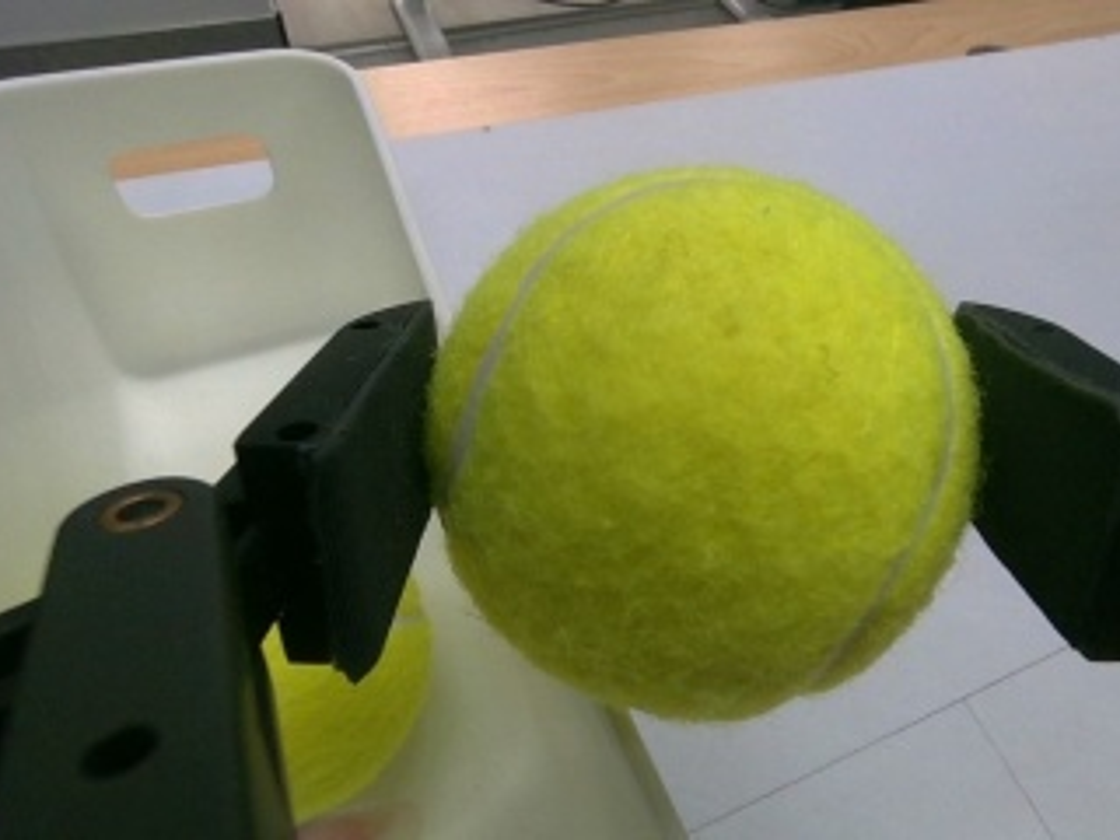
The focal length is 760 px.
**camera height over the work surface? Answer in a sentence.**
It's 8.3 in up.

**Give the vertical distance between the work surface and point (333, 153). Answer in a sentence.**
Its height is 2.7 in.

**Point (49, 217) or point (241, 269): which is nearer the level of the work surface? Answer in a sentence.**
Point (241, 269) is lower.

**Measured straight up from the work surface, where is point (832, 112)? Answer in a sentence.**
It's 0.0 in up.

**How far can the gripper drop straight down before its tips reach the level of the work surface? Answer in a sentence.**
The drop is 5.0 in.

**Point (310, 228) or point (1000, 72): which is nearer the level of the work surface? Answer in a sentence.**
Point (1000, 72) is lower.

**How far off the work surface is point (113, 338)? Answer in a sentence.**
It's 0.7 in up.

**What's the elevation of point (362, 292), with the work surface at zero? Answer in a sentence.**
It's 0.6 in up.

